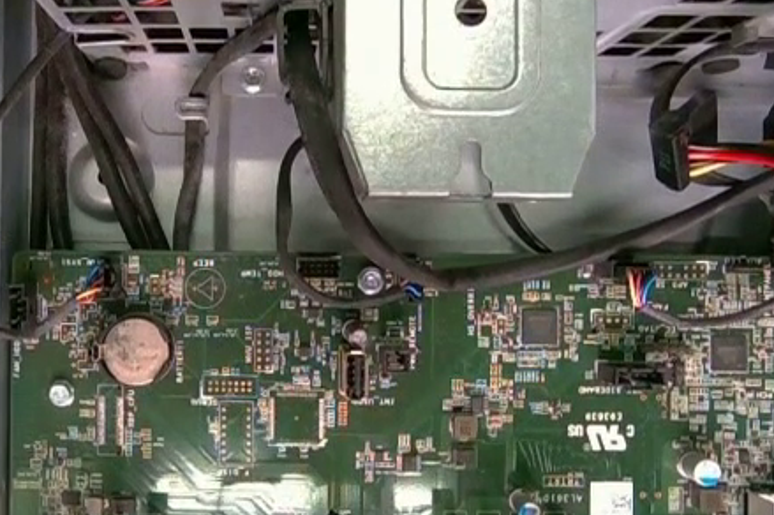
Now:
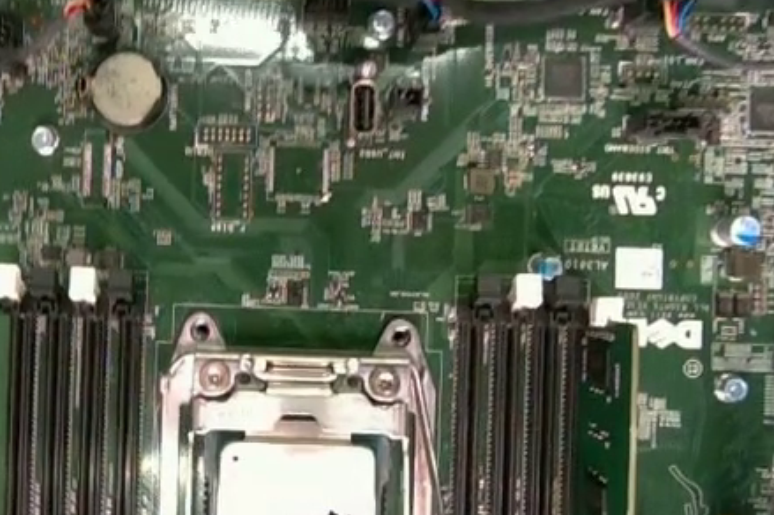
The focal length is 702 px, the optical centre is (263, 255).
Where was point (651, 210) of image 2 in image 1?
[622, 446]
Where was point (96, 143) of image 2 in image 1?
[108, 396]
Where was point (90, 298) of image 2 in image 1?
out of view
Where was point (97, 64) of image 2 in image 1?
[108, 328]
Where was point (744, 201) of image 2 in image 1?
[707, 436]
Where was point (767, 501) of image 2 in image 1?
out of view
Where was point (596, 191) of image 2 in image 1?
[571, 430]
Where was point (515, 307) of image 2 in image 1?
out of view
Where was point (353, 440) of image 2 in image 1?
out of view
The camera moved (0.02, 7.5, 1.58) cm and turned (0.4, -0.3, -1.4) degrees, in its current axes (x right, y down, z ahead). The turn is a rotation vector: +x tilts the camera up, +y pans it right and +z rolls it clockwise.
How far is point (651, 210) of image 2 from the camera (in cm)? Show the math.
Same point in image 1: (622, 446)
Lens distortion: small
Without the rotation = (622, 446) rotated by (-0.4, 0.3, 1.4) degrees = (623, 461)
Parallax in y = 461 - 210 = 251 px
Pixels from centre = 461 - 255 = 206 px
Depth = (focal length · move down - pixels from centre · move ahead) / parallax = (702 · 7.5 - 206 · 1.58) / 251 = (5265 - 325.48) / 251 = 4939.52 / 251 = 19.7 cm
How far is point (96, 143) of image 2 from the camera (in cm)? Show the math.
Same point in image 1: (108, 396)
Lens distortion: small
Without the rotation = (108, 396) rotated by (-0.4, 0.3, 1.4) degrees = (108, 397)
Parallax in y = 397 - 143 = 254 px
Pixels from centre = 397 - 255 = 142 px
Depth = (focal length · move down - pixels from centre · move ahead) / parallax = (702 · 7.5 - 142 · 1.58) / 254 = (5265 - 224.36) / 254 = 5040.64 / 254 = 19.8 cm
